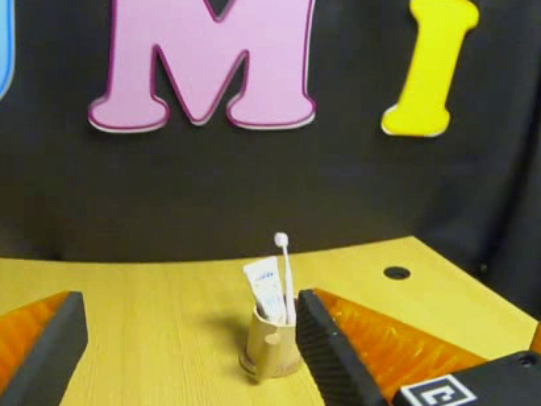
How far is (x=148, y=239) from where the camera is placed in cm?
68.8

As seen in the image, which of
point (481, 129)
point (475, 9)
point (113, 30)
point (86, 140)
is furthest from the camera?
point (481, 129)

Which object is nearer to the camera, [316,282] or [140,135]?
[140,135]

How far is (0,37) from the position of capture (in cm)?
43.0

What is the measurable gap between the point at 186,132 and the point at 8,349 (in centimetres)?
53.5

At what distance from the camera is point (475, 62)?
701 mm

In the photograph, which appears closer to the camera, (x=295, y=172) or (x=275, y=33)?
(x=275, y=33)

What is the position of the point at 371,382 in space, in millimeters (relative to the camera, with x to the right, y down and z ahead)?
(26, 50, 92)

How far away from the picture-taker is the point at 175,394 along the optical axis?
48.0 centimetres

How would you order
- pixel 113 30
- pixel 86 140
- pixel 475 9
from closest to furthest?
1. pixel 113 30
2. pixel 86 140
3. pixel 475 9

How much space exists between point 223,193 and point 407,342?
57.9 cm

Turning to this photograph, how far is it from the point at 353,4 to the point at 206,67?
0.854ft

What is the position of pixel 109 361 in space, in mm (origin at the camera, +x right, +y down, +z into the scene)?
(-201, 259, 515)

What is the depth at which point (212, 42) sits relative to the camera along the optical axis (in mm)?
535

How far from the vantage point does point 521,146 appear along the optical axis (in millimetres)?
857

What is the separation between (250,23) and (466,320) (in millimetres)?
660

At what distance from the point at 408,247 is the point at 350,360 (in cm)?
87.8

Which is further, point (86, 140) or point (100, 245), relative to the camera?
point (100, 245)

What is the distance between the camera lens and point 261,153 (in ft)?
2.157

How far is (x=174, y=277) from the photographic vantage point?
746 millimetres

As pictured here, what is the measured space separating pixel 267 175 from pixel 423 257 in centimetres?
43.9

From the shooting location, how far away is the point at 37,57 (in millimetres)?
468

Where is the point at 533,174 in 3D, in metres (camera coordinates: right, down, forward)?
(0.581, -0.030, 0.798)
